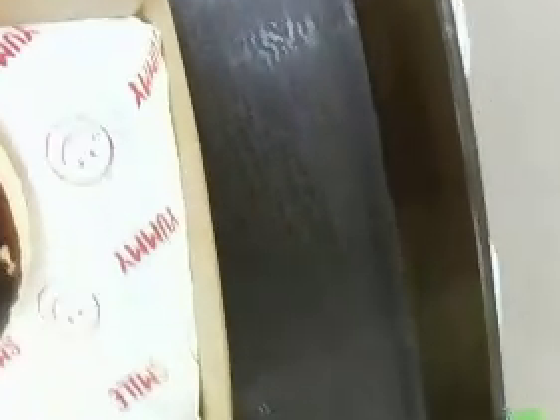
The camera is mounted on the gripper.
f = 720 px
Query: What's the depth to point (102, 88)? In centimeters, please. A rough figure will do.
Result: 15cm.
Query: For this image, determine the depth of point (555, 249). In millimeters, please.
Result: 426mm.
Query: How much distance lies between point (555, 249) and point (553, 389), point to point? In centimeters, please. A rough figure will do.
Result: 10cm.
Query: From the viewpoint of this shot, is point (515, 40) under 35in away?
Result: Yep.
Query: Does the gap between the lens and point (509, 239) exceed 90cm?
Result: Nope.
